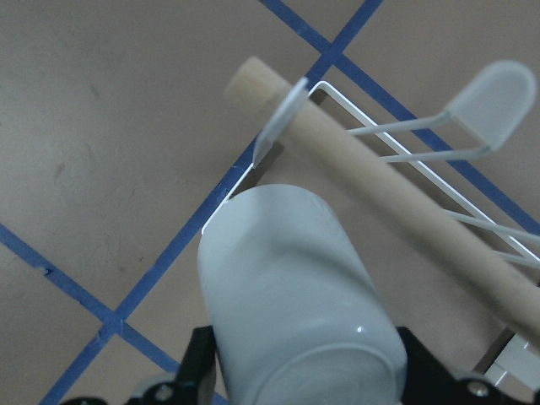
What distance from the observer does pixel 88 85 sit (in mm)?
261

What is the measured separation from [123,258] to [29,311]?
0.07 meters

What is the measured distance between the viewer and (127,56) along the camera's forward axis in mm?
262

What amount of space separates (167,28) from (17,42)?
100mm

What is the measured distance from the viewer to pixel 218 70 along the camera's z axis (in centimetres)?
26.5

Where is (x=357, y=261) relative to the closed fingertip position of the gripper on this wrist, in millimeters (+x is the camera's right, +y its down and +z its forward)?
(22, -36, -6)

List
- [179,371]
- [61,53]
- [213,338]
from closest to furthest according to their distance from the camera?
1. [179,371]
2. [213,338]
3. [61,53]

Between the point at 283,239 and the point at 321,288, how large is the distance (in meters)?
0.03

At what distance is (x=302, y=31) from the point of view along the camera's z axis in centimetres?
26.8

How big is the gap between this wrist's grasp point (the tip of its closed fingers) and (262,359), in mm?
45

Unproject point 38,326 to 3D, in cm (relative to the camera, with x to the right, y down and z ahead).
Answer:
(-16.0, 8.6, 26.3)

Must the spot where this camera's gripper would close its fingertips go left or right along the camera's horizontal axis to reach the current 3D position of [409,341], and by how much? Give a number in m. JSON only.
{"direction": "right", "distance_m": 0.037}

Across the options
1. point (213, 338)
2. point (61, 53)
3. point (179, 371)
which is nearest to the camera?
point (179, 371)

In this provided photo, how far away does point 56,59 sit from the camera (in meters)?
0.26

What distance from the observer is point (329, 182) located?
0.27 meters

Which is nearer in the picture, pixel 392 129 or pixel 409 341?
pixel 409 341

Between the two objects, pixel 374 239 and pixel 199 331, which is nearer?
pixel 199 331

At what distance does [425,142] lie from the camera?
27.2cm

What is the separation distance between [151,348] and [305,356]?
0.19 m

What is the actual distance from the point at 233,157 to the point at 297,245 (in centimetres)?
13.8

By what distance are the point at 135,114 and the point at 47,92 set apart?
6.0cm

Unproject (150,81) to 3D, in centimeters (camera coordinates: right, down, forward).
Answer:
(-8.4, -8.0, 26.3)

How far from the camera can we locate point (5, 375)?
263mm

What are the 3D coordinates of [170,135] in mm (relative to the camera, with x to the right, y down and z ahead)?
(-71, -44, 265)

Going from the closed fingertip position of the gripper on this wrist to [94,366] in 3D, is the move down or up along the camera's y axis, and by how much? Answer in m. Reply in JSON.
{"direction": "down", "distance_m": 0.054}

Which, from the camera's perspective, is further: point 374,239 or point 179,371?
point 374,239

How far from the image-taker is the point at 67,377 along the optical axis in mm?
265
